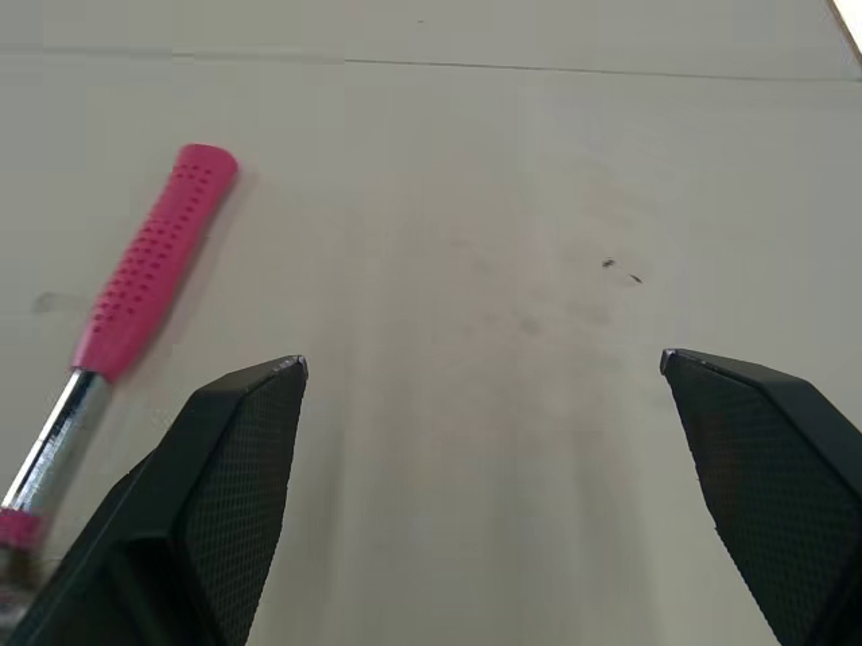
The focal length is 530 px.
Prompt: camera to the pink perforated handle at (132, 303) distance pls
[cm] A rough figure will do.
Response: ~18 centimetres

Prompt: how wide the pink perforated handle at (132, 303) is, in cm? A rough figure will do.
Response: ~2 centimetres

